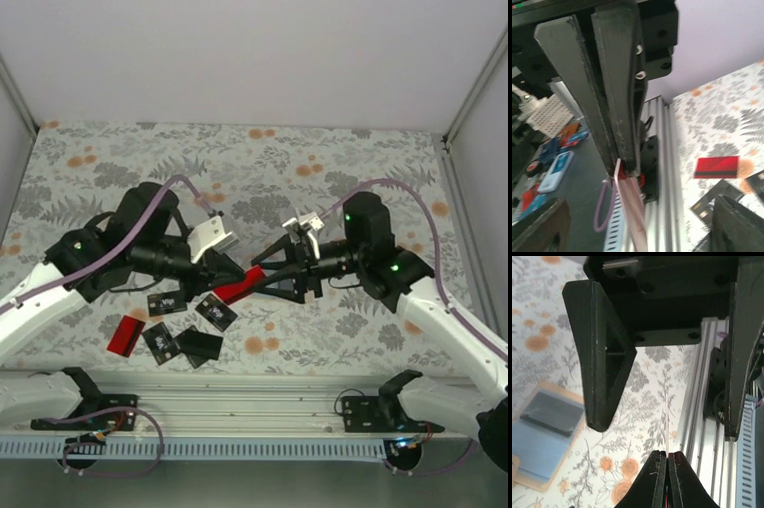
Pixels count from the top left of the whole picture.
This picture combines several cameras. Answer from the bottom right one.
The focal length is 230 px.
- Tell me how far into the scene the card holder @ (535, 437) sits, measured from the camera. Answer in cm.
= 37.1
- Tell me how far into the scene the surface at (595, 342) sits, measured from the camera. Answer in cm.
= 11.8
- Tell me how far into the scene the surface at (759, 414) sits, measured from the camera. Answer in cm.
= 48.1
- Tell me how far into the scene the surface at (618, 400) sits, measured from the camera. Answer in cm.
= 14.2
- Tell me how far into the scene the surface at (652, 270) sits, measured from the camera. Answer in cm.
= 11.7
